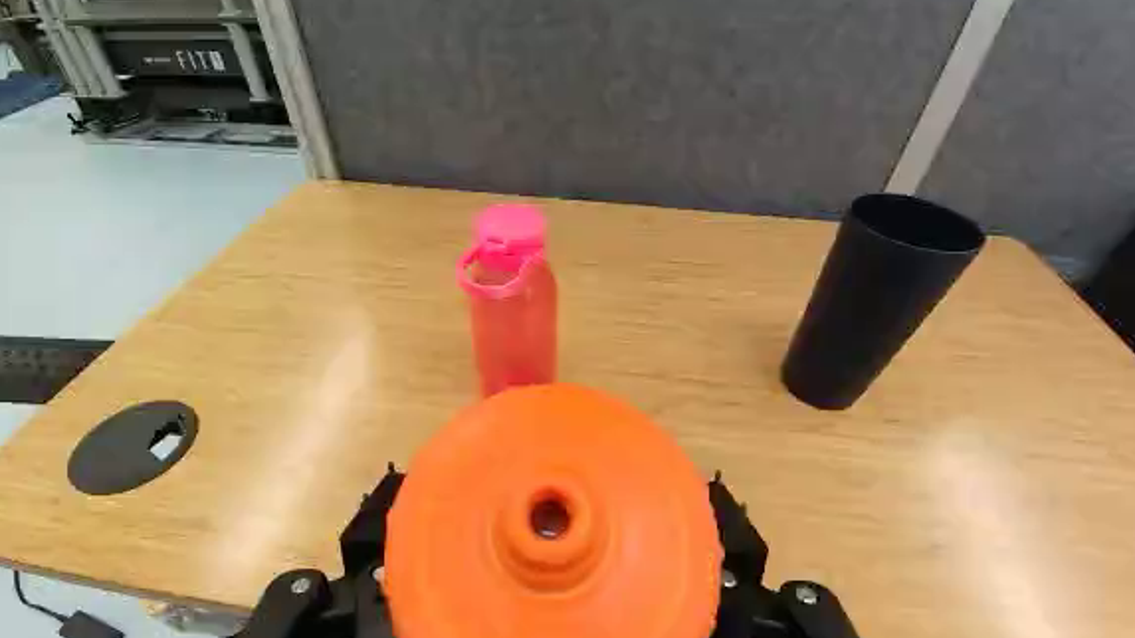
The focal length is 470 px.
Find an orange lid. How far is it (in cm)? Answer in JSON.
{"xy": [555, 553], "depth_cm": 7.8}
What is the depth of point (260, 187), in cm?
226.0
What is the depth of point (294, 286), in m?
0.544
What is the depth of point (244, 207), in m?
2.119
